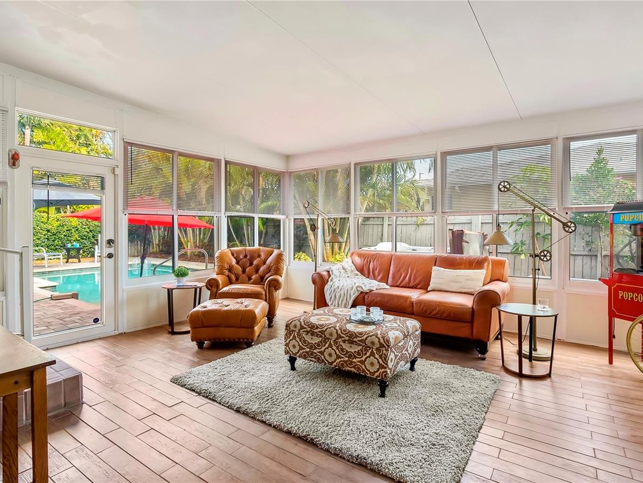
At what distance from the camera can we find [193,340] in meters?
3.79

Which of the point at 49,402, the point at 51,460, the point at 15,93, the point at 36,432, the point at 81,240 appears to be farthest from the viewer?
the point at 81,240

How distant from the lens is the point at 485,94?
359 centimetres

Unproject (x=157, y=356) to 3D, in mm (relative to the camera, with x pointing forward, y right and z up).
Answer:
(3612, -1627, -1146)

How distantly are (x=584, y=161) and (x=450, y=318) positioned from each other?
2.48 m

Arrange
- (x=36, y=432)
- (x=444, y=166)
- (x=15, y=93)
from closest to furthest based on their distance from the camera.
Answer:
(x=36, y=432)
(x=15, y=93)
(x=444, y=166)

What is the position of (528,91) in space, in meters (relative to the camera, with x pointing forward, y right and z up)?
(3.49, 2.10, 1.52)

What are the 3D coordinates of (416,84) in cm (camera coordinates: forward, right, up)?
(338, 93, 152)

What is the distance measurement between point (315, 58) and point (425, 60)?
918 millimetres

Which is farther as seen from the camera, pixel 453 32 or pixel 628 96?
pixel 628 96

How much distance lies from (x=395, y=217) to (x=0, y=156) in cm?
463

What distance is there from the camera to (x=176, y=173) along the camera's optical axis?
194 inches

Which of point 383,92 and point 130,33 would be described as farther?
point 383,92

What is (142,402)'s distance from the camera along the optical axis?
267 centimetres

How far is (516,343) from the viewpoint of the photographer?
3.95 metres

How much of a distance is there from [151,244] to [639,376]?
543 cm

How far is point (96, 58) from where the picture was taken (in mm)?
3082

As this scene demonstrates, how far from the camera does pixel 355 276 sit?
15.6ft

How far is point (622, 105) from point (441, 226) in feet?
7.87

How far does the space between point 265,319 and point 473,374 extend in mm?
2594

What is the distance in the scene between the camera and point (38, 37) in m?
2.80

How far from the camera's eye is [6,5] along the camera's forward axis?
2.42m

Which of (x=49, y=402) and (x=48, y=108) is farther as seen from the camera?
(x=48, y=108)
